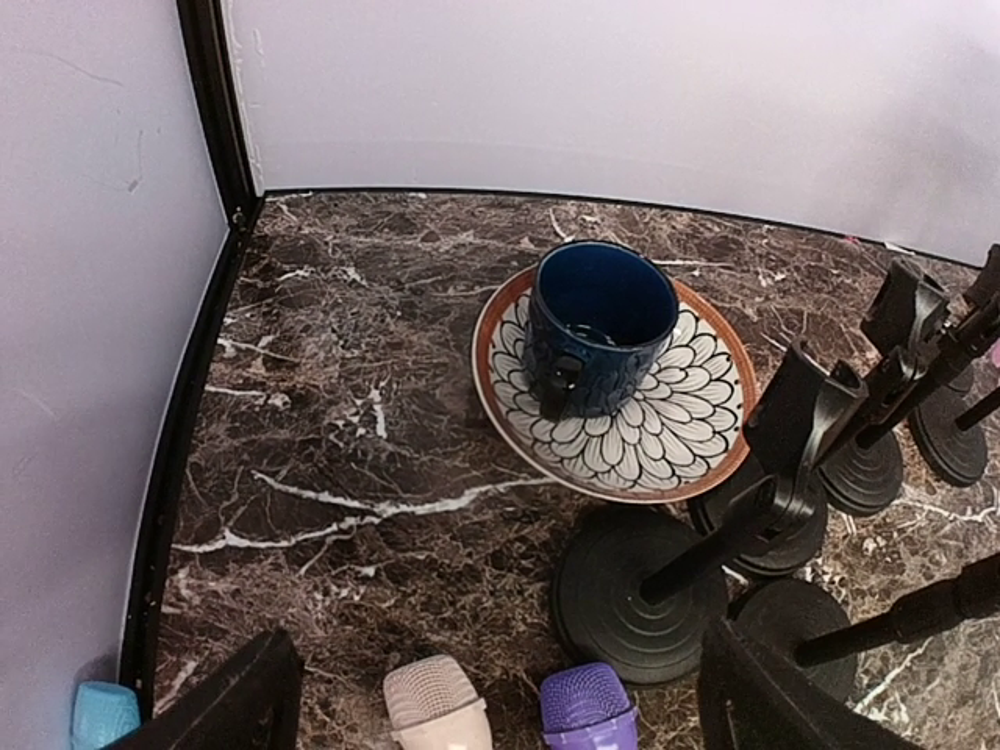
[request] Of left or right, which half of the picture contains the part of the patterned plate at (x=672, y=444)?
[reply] right
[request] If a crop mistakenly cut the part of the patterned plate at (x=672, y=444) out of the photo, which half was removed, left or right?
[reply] right
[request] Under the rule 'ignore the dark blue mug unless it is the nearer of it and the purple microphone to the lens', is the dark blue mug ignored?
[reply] yes
